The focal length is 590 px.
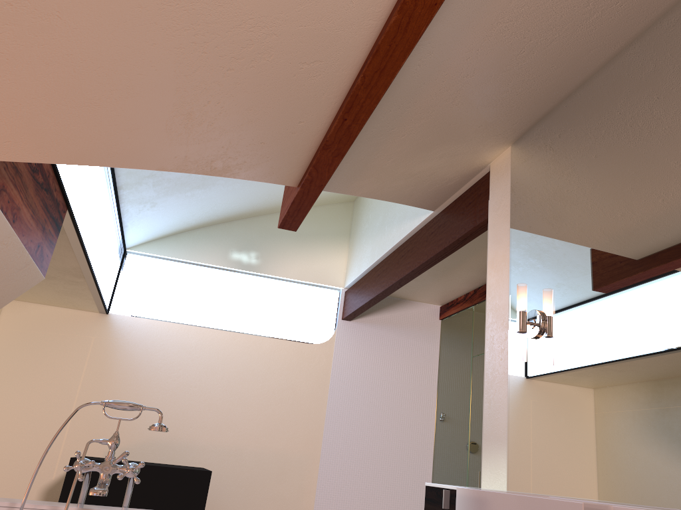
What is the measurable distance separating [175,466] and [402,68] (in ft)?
10.7

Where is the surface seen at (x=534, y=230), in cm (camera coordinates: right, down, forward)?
(86, -22, 262)

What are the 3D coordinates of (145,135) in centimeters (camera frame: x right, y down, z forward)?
(-61, -45, 185)

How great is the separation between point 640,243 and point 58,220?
7.95 ft

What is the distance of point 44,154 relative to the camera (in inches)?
67.7

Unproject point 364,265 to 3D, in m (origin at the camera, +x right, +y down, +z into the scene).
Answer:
(0.21, -0.12, 5.21)

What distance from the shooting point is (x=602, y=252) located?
2140mm

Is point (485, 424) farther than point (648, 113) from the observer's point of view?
Yes

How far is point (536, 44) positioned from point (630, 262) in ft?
2.75

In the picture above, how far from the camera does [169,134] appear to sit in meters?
1.89

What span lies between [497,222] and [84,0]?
7.32ft

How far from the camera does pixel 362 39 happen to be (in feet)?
5.73

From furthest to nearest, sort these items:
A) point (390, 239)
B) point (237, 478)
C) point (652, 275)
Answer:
point (237, 478) > point (390, 239) > point (652, 275)

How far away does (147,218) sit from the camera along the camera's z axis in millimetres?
4803

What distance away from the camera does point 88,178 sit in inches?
131

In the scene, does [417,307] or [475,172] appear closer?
[475,172]

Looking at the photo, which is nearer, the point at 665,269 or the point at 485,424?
the point at 665,269

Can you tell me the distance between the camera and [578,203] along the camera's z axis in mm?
2351

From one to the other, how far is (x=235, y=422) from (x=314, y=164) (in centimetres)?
325

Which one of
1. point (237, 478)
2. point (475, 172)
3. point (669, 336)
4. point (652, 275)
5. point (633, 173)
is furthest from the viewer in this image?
point (237, 478)

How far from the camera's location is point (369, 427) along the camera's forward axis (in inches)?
213

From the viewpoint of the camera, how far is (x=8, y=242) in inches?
84.4

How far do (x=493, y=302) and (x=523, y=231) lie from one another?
0.38 meters
